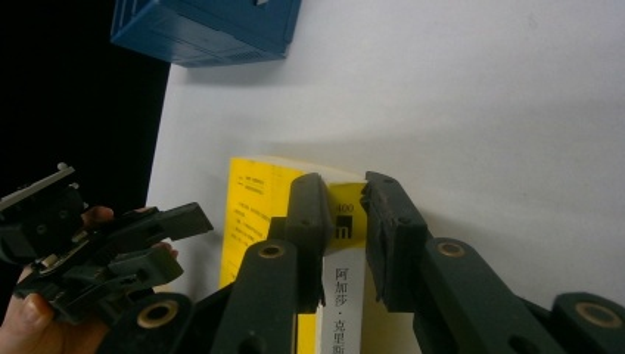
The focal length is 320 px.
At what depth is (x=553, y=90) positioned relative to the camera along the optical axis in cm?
10.5

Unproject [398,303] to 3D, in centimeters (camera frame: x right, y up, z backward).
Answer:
(2.1, -3.1, -7.9)

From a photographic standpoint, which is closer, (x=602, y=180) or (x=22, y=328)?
(x=602, y=180)

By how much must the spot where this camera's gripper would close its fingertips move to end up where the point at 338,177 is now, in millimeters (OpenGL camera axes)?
(1, 7, -3)

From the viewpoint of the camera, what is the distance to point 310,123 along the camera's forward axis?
0.203 metres

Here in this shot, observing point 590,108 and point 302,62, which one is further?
point 302,62

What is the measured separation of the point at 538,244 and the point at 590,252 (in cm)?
1.3

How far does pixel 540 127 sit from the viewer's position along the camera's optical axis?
0.107 m

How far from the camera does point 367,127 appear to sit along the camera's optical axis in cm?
16.6

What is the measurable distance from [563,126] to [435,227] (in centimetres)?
5.6

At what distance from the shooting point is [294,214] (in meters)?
0.080

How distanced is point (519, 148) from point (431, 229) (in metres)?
0.045

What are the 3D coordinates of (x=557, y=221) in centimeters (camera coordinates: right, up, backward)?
(7.8, -1.4, -10.0)

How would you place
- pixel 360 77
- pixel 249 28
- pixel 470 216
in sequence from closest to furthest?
pixel 470 216, pixel 360 77, pixel 249 28

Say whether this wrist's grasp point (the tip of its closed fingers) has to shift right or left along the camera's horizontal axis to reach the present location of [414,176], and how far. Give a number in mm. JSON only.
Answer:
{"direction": "right", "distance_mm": 36}

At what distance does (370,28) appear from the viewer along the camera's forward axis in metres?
0.171

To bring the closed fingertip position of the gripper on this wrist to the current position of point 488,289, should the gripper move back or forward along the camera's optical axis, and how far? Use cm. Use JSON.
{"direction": "back", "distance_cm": 5.6}

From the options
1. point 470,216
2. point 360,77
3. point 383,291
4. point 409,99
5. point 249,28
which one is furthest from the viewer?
point 249,28

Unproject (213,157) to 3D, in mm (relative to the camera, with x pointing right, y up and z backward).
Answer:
(-99, 21, -320)

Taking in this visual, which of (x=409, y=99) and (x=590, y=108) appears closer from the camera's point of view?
(x=590, y=108)

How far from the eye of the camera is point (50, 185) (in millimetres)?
238

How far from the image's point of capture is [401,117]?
150mm

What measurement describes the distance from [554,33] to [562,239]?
0.223ft

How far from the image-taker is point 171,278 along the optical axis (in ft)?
0.644

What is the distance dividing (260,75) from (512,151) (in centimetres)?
20.1

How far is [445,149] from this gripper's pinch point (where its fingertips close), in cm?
5.3

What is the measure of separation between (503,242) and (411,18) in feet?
0.354
